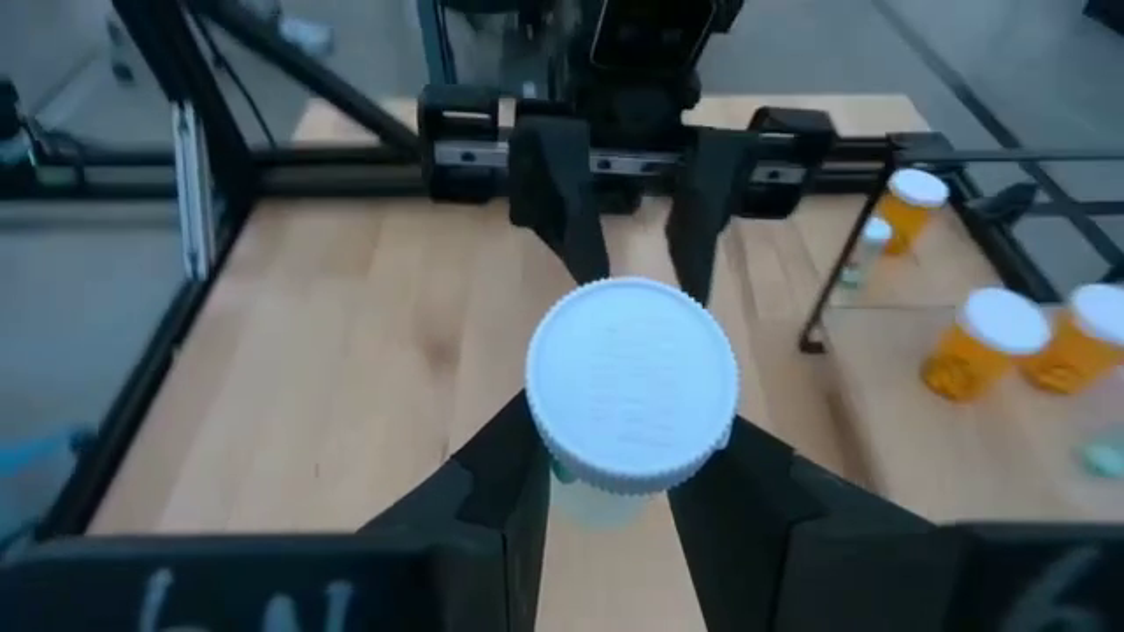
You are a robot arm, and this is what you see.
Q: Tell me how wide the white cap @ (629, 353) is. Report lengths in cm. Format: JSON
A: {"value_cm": 2.7}
